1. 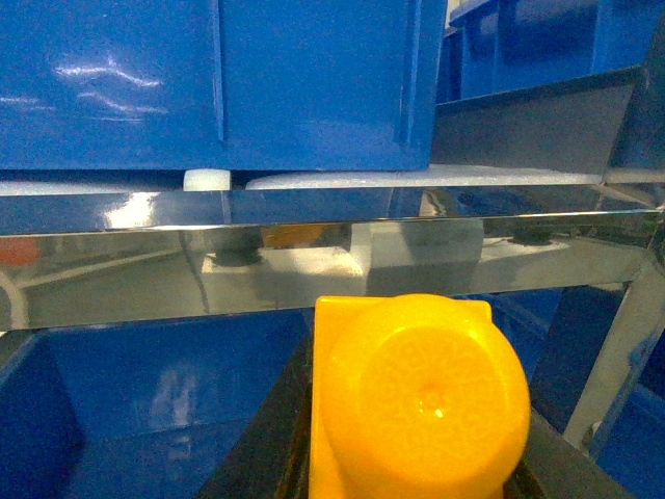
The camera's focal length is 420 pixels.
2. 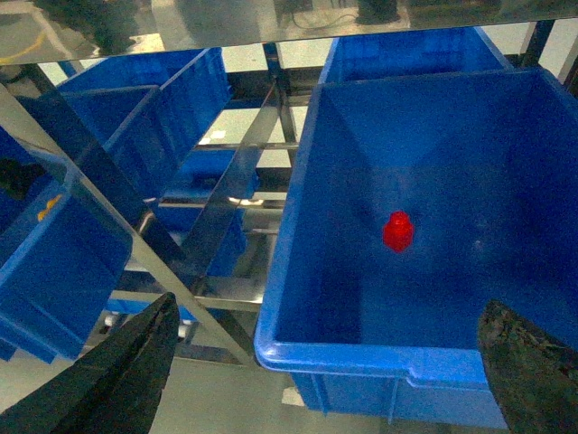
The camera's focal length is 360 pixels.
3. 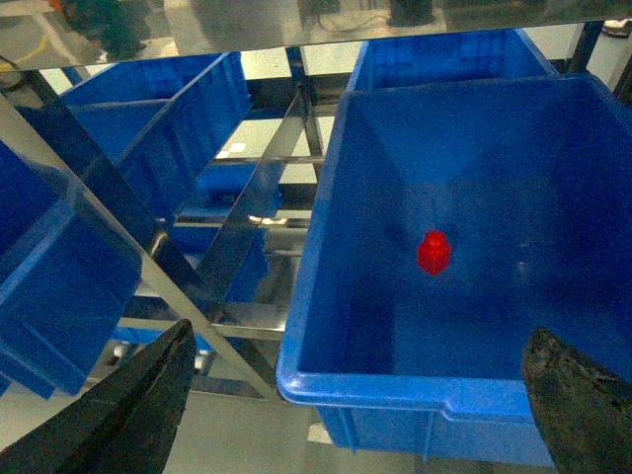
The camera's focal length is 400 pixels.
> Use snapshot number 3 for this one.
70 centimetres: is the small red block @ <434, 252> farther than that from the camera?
Nope.
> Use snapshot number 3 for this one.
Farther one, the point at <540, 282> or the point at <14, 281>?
The point at <540, 282>.
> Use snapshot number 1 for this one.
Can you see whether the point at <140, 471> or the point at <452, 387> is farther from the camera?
The point at <140, 471>.
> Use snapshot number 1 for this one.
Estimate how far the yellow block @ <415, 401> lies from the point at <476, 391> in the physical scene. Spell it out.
One centimetre.
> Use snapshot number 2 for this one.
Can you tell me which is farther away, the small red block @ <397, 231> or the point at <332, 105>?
The point at <332, 105>.
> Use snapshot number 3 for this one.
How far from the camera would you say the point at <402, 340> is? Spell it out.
Forty-eight centimetres.
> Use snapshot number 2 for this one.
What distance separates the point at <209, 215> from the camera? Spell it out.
Sixty-two centimetres.
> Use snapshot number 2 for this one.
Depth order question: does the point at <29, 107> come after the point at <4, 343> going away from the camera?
Nope.
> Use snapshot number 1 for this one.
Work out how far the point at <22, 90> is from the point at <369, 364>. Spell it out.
Twenty-two centimetres.
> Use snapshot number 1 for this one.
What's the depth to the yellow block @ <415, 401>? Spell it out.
Six centimetres.
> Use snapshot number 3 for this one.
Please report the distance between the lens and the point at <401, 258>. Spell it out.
Fifty-seven centimetres.
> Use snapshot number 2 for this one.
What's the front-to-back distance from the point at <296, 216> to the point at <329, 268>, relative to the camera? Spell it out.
Fifteen centimetres.
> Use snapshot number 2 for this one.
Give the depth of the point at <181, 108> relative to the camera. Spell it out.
Eighty centimetres.
